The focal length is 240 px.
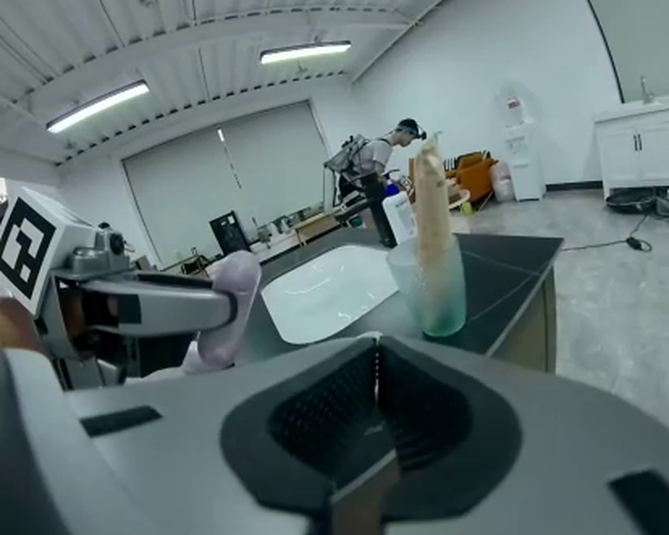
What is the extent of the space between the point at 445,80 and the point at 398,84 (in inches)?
35.65

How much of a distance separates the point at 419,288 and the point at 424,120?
3.647m

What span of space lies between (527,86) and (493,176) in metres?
1.083

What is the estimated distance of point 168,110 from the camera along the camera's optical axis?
3068 millimetres

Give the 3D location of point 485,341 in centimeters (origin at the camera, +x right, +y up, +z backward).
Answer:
(14.1, -7.7, -20.8)

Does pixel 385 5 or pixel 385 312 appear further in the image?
pixel 385 5

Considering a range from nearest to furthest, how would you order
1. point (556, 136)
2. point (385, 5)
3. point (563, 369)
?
1. point (563, 369)
2. point (556, 136)
3. point (385, 5)

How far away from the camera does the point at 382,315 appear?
32.8 cm

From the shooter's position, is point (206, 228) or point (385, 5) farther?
point (206, 228)

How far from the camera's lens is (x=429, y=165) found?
15.9 centimetres

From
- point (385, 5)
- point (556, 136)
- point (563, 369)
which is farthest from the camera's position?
point (385, 5)

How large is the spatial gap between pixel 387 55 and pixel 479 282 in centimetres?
410.8

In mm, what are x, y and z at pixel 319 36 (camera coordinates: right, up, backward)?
(-333, 2946, -2329)

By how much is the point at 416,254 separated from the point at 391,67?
4048 millimetres

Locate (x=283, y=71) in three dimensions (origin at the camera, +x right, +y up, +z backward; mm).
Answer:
(-929, 2996, -3095)

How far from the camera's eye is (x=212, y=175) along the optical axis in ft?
11.935

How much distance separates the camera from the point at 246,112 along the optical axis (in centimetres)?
347.8

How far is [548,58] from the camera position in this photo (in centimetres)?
118.3

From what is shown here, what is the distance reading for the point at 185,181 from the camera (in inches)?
139.47

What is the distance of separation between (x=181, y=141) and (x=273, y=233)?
214.8 centimetres

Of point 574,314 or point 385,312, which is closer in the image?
point 385,312

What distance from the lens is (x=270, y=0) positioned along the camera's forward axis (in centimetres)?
145.8

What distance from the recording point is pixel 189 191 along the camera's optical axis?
3.603 m
